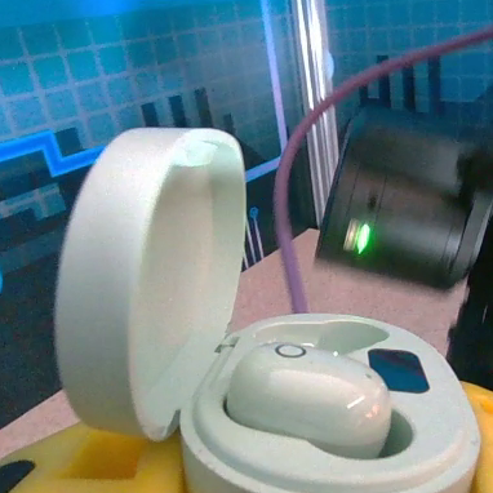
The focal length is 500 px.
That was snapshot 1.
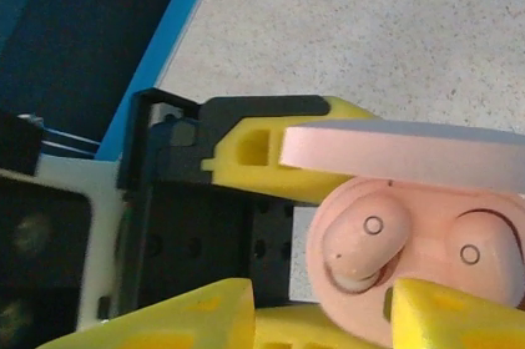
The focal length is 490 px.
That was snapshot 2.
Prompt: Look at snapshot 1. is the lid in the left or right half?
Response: left

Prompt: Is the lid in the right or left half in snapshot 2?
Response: right

